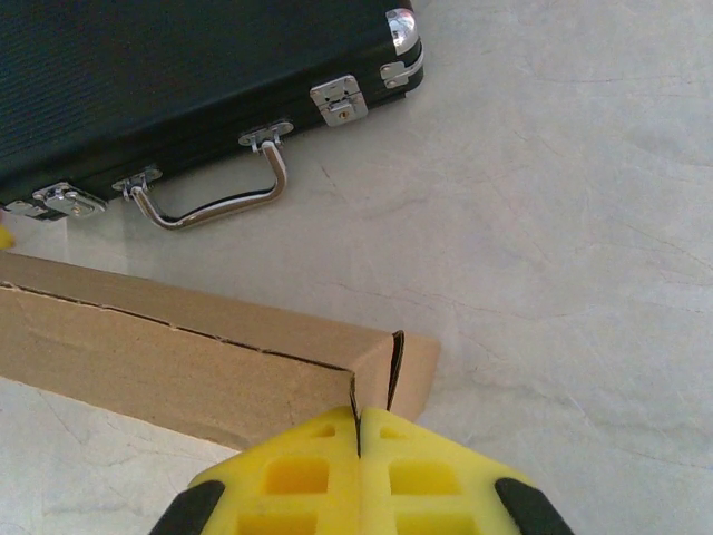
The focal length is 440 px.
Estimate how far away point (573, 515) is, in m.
0.22
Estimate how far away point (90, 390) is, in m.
0.13
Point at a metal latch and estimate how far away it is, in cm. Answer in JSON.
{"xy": [340, 100], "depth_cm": 25.5}
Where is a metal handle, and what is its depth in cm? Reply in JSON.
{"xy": [135, 188], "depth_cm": 28.6}
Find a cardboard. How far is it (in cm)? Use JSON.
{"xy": [228, 372], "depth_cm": 11.0}
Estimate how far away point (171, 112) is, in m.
0.25
